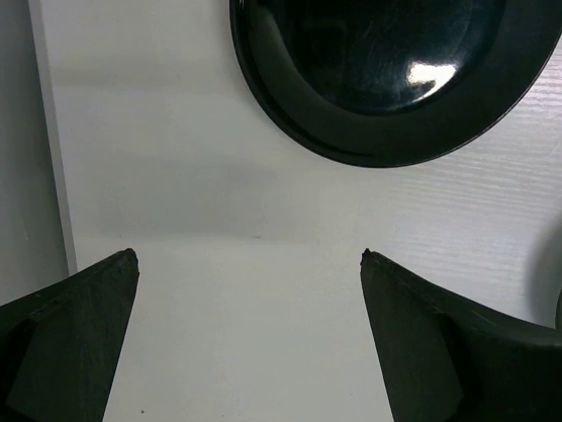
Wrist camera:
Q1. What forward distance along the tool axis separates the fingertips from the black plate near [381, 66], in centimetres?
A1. Approximately 9.9 centimetres.

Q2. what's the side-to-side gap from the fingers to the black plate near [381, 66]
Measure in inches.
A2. That's 2.6 inches to the right.

